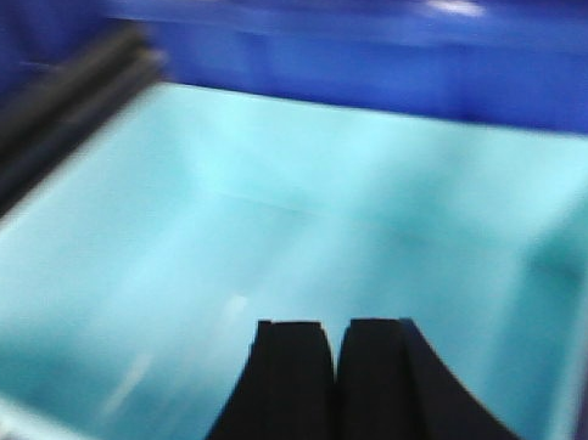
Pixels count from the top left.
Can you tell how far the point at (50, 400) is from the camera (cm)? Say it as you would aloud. thirty-nine centimetres
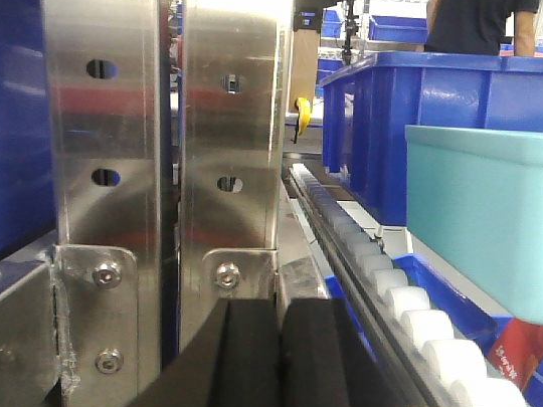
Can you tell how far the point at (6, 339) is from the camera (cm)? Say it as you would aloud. twenty-two centimetres
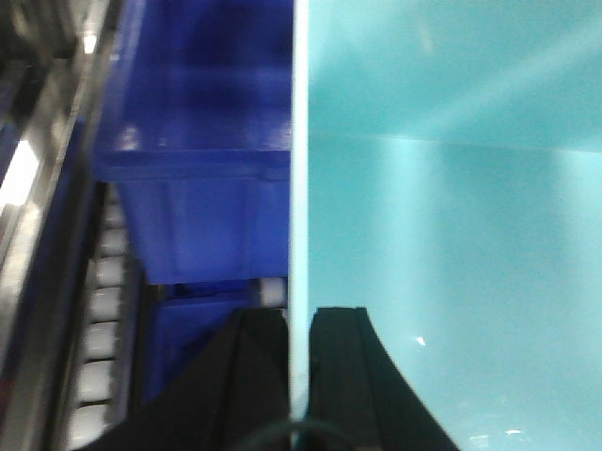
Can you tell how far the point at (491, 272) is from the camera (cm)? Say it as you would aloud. twenty-two centimetres
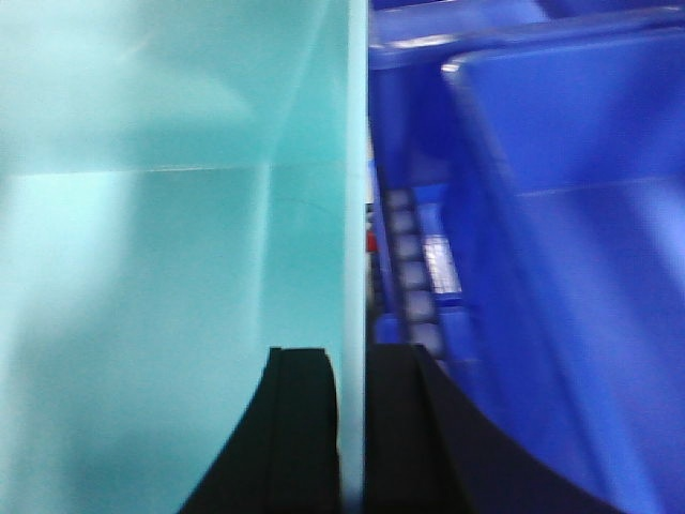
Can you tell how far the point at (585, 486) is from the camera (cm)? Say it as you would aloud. twenty-four centimetres
